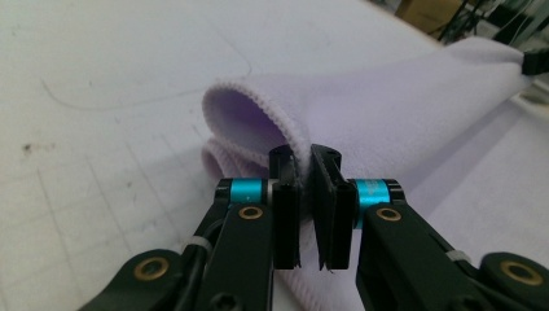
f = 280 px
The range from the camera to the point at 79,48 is 0.198 m.
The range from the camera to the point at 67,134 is 0.148 m.
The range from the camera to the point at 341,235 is 0.079 m.
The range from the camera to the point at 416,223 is 0.066 m.
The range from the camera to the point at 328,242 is 0.080 m.
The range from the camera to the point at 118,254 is 0.115 m.
